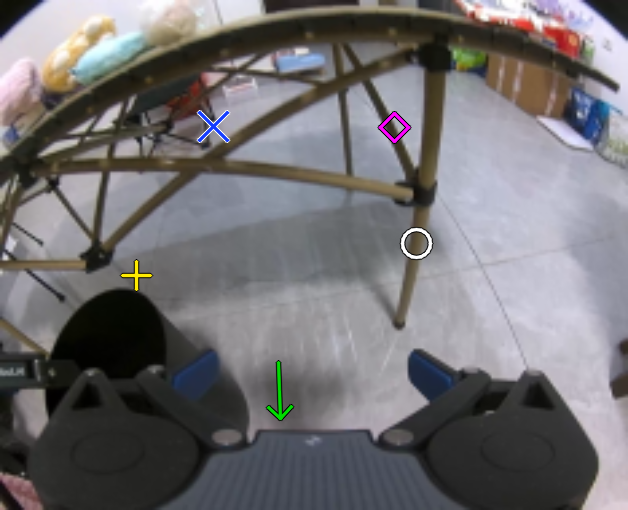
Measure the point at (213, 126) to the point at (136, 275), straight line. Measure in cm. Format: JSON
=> {"estimate_cm": 87.5}
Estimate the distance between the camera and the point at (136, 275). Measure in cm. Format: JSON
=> {"estimate_cm": 68.5}
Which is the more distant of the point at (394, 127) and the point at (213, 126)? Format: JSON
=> {"estimate": "point at (213, 126)"}
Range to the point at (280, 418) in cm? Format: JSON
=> {"estimate_cm": 45.7}
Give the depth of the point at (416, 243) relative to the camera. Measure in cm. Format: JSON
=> {"estimate_cm": 34.3}
